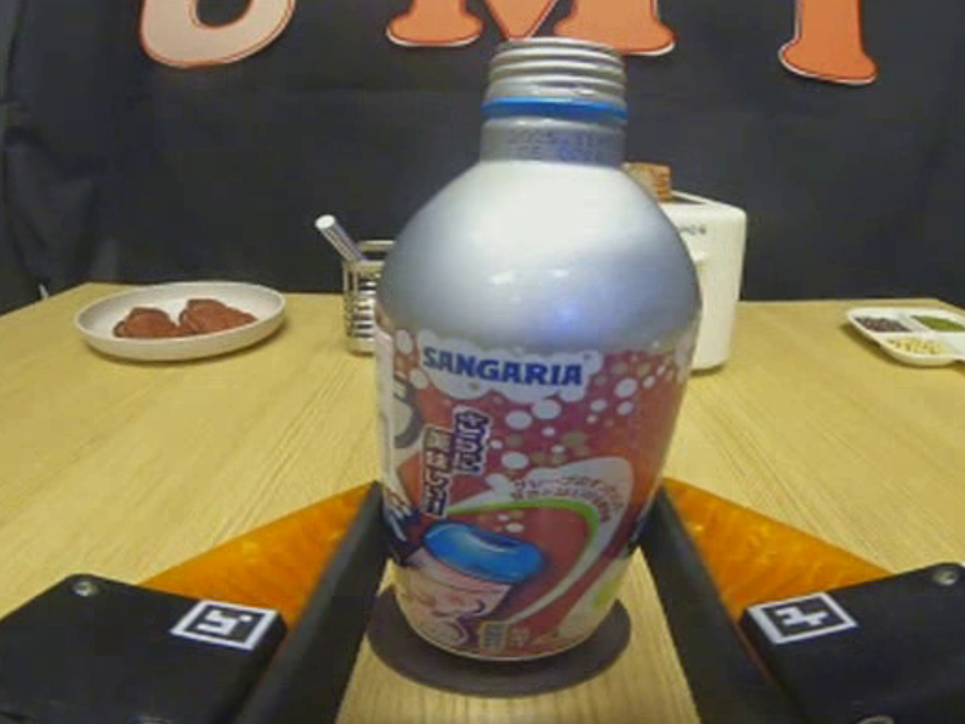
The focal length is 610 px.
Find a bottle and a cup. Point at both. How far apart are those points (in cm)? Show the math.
Bottle: at (541, 295), depth ≈ 9.6 cm
Cup: at (360, 276), depth ≈ 48.7 cm
Difference across the image ≈ 11.6 cm
Depth difference = 48.7 - 9.6 = 39.1 cm
Distance = sqrt(difference across the image^2 + depth difference^2) = sqrt(11.6^2 + 39.1^2) = 40.8 cm
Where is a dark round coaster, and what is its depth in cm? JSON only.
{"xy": [417, 660], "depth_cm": 14.9}
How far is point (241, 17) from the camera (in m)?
0.681
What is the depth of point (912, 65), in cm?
61.9
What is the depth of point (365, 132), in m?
0.715
